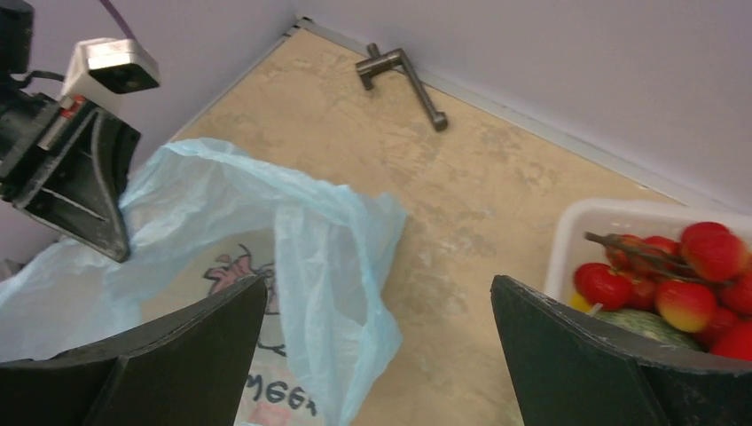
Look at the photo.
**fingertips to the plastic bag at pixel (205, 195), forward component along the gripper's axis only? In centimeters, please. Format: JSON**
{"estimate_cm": 15}

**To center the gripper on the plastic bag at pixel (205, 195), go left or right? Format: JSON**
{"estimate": "left"}

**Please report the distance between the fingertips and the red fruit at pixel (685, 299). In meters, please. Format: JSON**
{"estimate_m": 0.28}

